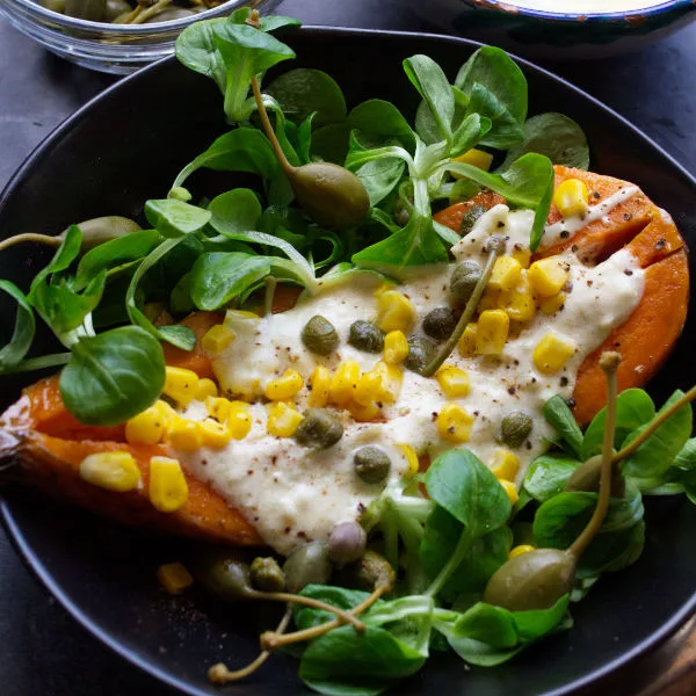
Give me the width of the caper at [531, 580], please. Use centimeters. Leave out the unit. -> 1.1
To grasp the green leaf at [113, 376], what opening width is needed (centimeters)? Leave out the unit. -> 2.2
I'm trying to figure out if the green leaf at [113, 376] or the baked sweet potato is closer to the camera. Which? -> green leaf
